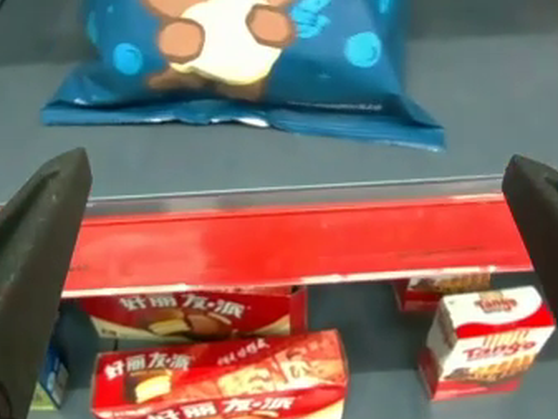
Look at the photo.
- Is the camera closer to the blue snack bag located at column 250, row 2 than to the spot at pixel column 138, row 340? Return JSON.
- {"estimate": true}
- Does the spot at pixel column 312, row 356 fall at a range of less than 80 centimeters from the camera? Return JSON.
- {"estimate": true}
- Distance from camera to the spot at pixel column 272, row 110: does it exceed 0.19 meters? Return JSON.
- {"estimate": true}
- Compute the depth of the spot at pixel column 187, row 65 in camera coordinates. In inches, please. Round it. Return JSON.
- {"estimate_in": 11}
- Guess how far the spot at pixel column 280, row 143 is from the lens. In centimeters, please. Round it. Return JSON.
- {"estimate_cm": 28}
